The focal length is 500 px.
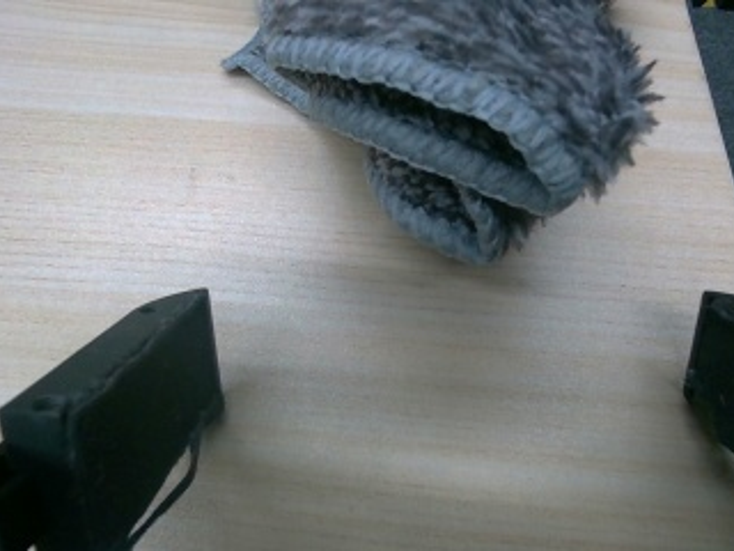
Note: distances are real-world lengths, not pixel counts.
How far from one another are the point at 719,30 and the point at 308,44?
1341 millimetres

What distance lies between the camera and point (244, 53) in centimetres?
13.9

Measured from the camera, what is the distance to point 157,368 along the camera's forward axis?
0.229 ft

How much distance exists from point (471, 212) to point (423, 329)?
0.032 m

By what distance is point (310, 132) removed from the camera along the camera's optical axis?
13.1 centimetres

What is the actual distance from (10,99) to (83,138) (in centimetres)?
2.8

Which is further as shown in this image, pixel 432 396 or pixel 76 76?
pixel 76 76

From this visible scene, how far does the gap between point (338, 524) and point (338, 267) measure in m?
0.052

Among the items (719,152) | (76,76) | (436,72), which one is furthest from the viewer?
(76,76)

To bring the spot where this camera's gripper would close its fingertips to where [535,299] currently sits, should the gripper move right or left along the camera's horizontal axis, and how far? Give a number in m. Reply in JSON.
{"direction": "right", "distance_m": 0.019}

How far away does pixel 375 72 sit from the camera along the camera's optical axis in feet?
0.226

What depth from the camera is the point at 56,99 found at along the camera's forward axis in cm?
14.2

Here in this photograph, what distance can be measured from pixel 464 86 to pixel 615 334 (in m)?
0.066

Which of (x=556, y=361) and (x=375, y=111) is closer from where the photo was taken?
(x=375, y=111)

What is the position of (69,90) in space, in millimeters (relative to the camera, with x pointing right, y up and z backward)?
(-81, 51, -143)

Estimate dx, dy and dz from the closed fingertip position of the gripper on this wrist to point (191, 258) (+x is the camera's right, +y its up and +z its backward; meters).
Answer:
(-0.057, 0.012, -0.004)

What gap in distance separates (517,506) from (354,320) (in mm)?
48

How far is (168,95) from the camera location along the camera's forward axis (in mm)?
140

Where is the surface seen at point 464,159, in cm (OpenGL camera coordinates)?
(1.5, 1.7, -7.3)

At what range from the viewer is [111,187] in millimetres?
126

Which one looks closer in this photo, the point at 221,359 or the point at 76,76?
the point at 221,359

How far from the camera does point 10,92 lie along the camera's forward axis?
0.144 m

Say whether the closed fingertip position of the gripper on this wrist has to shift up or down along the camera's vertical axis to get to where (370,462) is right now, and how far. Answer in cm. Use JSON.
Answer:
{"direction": "down", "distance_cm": 2.6}

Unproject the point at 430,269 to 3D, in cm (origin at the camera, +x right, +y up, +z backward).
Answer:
(1.4, 0.1, -11.0)

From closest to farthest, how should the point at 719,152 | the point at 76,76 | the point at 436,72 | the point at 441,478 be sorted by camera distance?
the point at 436,72, the point at 441,478, the point at 719,152, the point at 76,76

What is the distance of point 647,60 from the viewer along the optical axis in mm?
137

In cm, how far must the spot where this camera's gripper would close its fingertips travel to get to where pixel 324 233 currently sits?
3.4
